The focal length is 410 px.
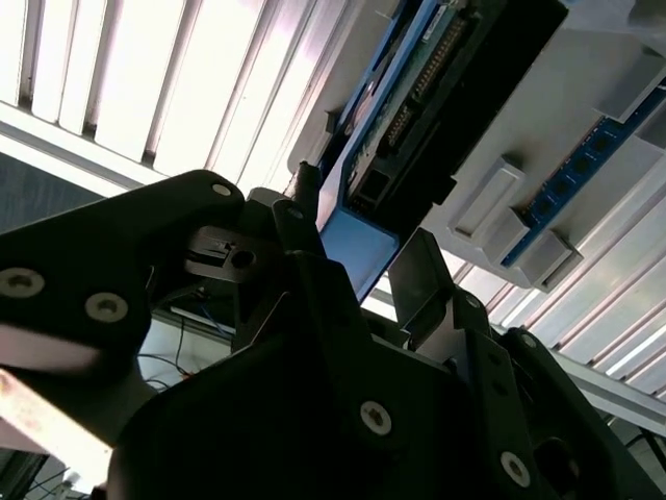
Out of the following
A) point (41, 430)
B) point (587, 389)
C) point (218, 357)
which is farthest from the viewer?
point (218, 357)

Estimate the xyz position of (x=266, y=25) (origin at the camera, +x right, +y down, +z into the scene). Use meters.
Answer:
(-0.037, -0.125, 0.232)

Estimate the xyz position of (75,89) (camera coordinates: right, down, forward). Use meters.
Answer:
(-0.159, -0.098, 0.253)

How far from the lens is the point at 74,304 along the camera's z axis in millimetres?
64

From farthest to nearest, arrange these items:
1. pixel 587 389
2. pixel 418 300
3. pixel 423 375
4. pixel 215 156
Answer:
pixel 587 389, pixel 215 156, pixel 418 300, pixel 423 375

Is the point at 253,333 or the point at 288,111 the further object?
the point at 288,111

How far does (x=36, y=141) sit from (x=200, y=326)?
3.486 ft

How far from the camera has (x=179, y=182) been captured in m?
0.102

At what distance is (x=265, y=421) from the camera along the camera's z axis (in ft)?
0.213

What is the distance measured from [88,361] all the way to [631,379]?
0.443 meters

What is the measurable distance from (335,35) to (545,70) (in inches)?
4.78

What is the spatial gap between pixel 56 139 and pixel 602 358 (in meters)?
0.457

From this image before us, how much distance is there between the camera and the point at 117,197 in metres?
0.089

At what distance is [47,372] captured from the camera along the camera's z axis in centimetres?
6.2

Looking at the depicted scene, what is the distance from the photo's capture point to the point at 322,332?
0.076 meters

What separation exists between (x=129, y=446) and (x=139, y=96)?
0.823ft

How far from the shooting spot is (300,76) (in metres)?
0.245

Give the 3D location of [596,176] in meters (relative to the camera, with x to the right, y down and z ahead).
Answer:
(0.171, -0.045, 0.263)

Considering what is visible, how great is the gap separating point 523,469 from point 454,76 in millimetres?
85

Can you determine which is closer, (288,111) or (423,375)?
(423,375)

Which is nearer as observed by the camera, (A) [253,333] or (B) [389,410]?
(B) [389,410]

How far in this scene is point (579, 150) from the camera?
0.818 ft

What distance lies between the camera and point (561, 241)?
275 millimetres
